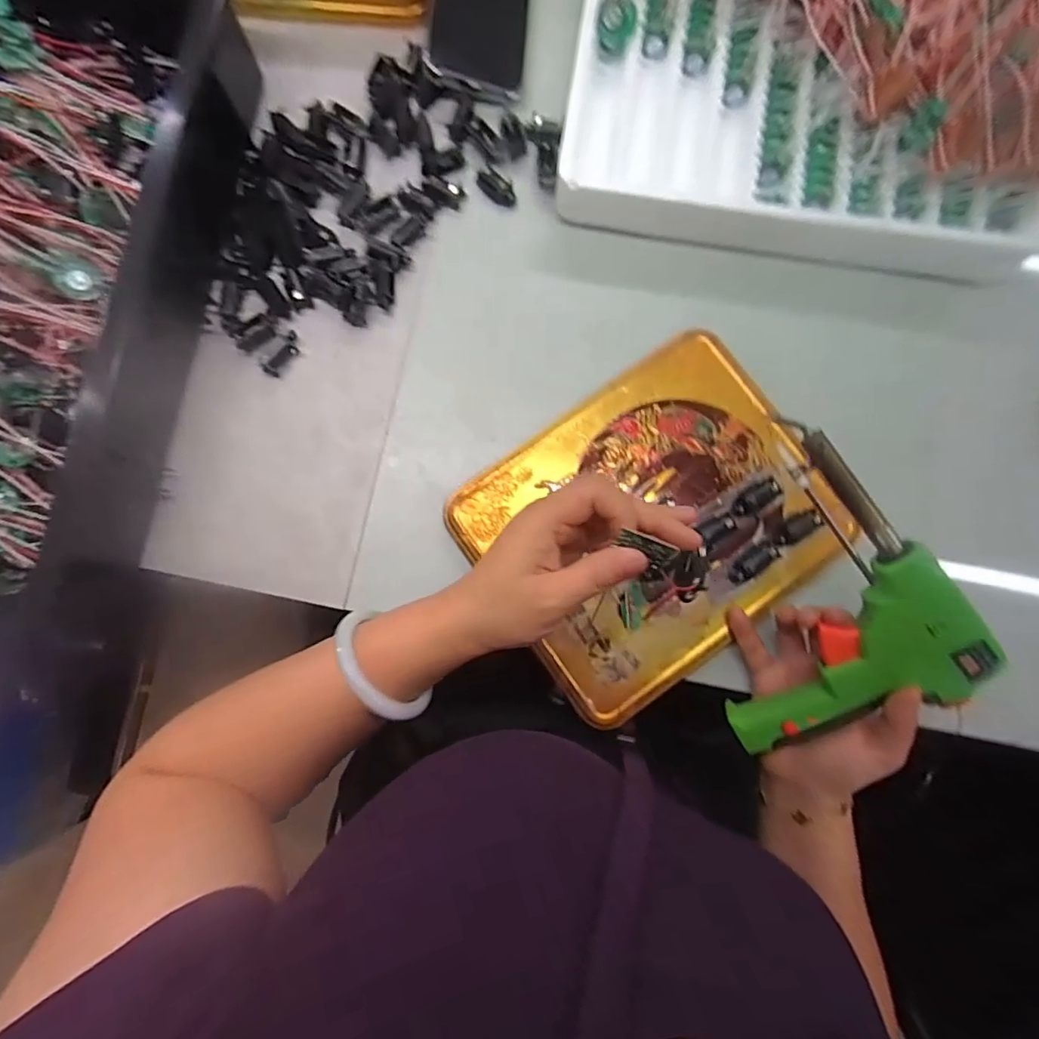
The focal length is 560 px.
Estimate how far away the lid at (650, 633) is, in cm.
38.8
